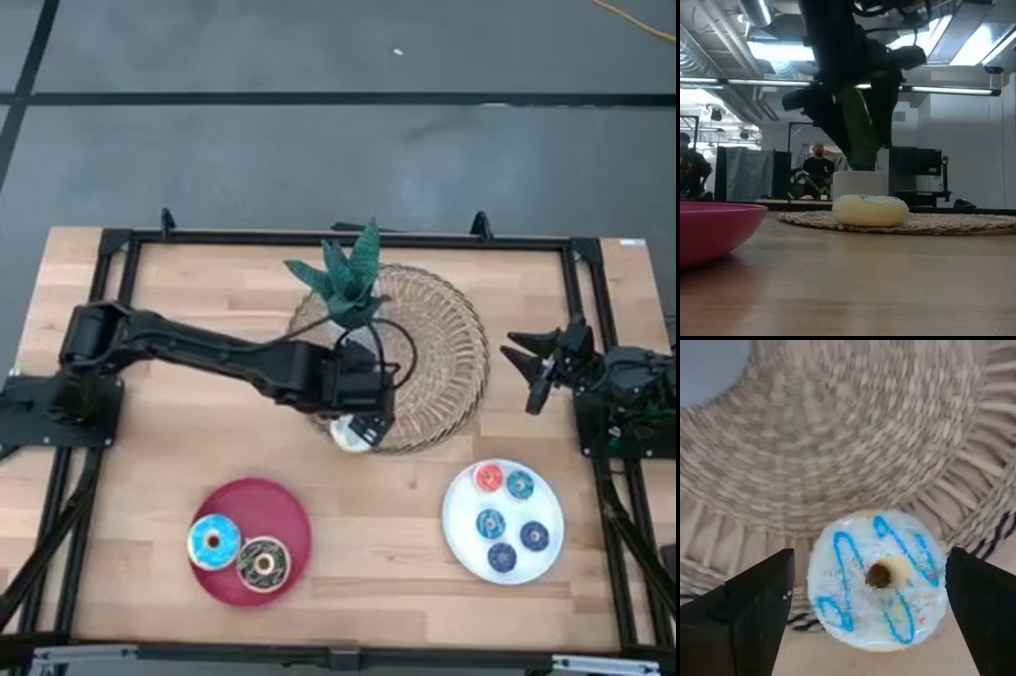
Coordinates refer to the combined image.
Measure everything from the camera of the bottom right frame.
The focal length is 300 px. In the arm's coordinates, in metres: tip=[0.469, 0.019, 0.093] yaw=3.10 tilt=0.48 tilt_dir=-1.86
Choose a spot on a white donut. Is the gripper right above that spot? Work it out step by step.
White donut: pixel (879, 579)
Going straight down, the gripper lands at: (838, 558)
Gap right in the picture ≈ 0.025 m
Gap up in the picture ≈ -0.012 m
Picture right, in the arm's axes = (cos(yaw), sin(yaw)) = (cos(3.10), sin(3.10)) = (-0.999, 0.042)
Picture up, in the arm's axes = (-sin(yaw), cos(yaw)) = (-0.042, -0.999)
Move = gap right · picture right + gap up · picture up = 0.025 · (-0.999, 0.042) + (-0.012) · (-0.042, -0.999) = (-0.024, 0.013) m
Target = tip + move = (0.469, 0.019) + (-0.024, 0.013) = (0.445, 0.032) m
Length of the move = √((-0.024)² + 0.013²) = 0.027 m
Lined up (within 0.02 m)? 0.027 ≥ 0.02, so no
